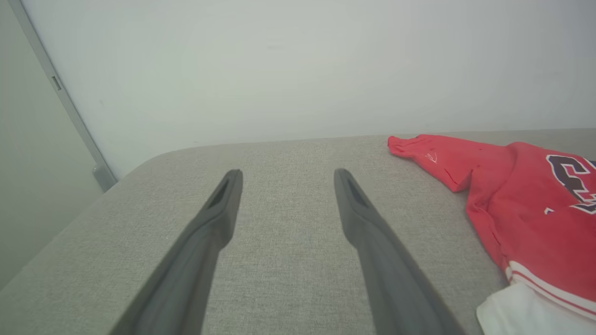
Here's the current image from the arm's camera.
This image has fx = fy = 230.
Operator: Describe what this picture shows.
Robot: Two dark gripper fingers reach out over a flat grey surface with red and white fabric on the right and a pale wall behind.
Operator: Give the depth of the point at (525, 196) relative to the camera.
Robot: Around 0.231 meters
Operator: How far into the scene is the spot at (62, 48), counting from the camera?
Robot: Around 0.550 meters
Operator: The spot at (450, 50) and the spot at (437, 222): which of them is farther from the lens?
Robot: The spot at (450, 50)
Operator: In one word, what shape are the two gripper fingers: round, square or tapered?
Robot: Tapered
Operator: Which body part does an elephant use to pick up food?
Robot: An elephant uses its trunk to pick up food.
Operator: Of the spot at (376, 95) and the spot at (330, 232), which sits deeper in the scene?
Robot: The spot at (376, 95)
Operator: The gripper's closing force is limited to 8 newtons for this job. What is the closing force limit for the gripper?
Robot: 8 newtons
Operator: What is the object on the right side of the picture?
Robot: It is a red piece of clothing with dark and white lettering and a white part at the bottom.
